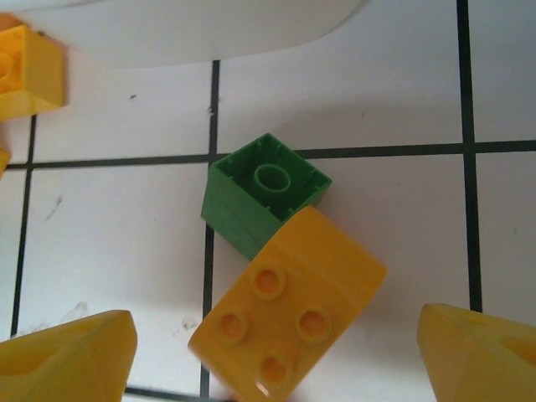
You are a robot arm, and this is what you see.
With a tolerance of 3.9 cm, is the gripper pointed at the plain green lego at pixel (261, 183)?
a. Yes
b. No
a.
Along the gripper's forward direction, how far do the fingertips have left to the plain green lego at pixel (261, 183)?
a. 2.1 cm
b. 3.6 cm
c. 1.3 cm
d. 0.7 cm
b.
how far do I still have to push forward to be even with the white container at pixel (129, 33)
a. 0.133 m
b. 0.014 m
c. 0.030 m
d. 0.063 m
d.
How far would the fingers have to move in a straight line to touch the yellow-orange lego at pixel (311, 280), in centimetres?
1.8 cm
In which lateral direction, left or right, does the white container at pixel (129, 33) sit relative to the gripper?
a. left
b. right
a.
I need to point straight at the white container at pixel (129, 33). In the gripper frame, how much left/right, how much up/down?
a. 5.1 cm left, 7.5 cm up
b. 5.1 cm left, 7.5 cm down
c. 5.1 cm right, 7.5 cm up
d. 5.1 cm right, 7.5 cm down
a.
